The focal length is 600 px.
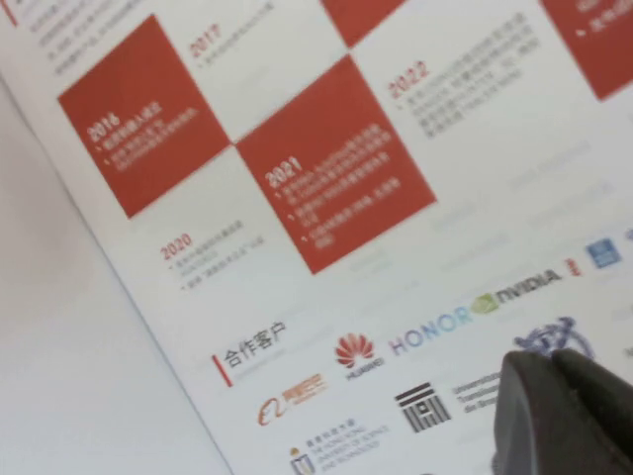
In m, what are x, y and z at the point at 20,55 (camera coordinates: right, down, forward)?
(-0.109, -0.071, 0.225)

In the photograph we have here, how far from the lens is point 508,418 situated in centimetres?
10.6

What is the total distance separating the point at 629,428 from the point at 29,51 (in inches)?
9.05

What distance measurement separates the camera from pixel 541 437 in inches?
3.17

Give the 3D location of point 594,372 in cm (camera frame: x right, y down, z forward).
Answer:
(4.7, 2.1, 10.0)

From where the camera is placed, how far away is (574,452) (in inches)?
3.02

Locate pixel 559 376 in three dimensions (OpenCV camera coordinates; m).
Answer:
(0.040, 0.021, 0.098)

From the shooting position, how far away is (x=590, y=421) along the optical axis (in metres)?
0.09

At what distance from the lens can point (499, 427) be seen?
113 mm

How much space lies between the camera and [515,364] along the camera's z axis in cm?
10.5

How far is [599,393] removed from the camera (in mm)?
93

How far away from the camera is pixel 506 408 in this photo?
107 mm

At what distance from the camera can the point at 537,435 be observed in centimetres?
8.1
